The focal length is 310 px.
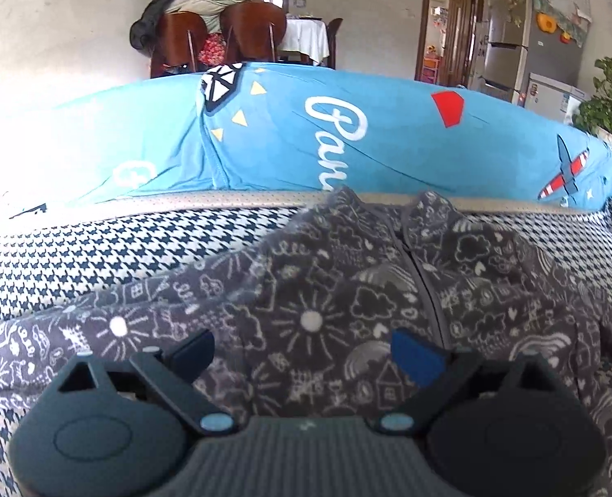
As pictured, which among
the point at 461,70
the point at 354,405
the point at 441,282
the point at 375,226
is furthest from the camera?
the point at 461,70

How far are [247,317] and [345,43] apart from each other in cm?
407.7

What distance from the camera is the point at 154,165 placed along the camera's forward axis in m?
0.378

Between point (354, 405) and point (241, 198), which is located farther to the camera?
point (241, 198)

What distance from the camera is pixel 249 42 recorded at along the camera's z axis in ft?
4.385

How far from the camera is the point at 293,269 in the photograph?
0.803 feet

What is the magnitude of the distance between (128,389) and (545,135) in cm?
64.9

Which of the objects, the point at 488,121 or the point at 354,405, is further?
the point at 488,121

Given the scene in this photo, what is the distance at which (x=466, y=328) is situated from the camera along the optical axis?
0.237m

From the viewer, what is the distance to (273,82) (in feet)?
1.184

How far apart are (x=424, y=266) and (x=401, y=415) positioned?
256mm

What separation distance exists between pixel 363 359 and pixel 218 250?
190mm

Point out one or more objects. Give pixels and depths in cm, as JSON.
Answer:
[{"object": "houndstooth sofa seat", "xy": [95, 249], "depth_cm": 31.7}, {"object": "blue printed cover", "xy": [340, 142], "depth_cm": 39.5}, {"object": "grey zip-up garment", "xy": [340, 306], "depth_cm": 23.7}]

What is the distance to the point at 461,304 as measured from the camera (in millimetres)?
249

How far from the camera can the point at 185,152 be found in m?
0.376

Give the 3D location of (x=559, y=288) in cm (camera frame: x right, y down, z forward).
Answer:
(28.7, 4.2, 25.4)

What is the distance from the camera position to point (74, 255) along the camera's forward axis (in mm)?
307

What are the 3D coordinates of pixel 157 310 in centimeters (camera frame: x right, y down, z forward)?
(-11.8, 4.8, 21.9)
